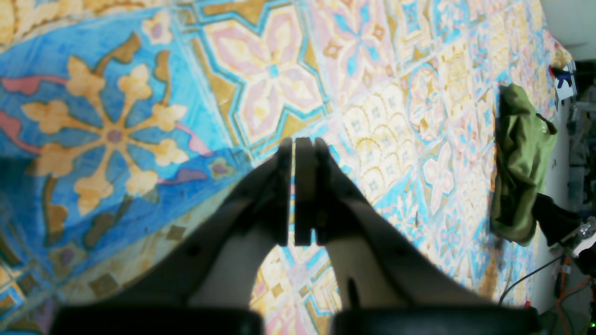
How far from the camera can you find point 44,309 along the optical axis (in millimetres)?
94

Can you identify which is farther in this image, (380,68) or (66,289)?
(380,68)

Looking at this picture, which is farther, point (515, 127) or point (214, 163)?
point (515, 127)

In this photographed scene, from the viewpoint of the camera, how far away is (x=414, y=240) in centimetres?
26.7

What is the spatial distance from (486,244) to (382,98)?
347 millimetres

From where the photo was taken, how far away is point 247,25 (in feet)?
0.46

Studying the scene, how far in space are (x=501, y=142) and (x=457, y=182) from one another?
163 mm

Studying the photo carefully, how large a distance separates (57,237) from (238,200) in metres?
0.08

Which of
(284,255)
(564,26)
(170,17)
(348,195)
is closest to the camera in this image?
(348,195)

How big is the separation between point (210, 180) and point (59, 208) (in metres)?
0.06

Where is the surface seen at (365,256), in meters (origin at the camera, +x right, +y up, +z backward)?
(0.017, -0.023, -0.067)

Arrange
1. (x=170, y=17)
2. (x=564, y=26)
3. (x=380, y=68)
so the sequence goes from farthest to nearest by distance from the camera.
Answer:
(x=564, y=26) → (x=380, y=68) → (x=170, y=17)

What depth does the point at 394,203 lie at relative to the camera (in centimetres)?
24.1

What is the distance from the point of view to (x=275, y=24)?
0.15m

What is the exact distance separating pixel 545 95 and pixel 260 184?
859 mm

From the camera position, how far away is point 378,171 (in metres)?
0.22

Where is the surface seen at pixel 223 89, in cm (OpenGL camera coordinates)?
(-4.2, 4.3, -13.4)

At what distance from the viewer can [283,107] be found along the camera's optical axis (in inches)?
6.24

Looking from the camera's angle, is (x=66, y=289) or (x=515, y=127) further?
(x=515, y=127)

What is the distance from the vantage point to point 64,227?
97 millimetres

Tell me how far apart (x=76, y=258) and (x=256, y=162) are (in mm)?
89

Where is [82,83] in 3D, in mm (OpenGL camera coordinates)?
(-87, 34, -99)

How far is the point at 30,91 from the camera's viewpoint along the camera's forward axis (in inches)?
3.54
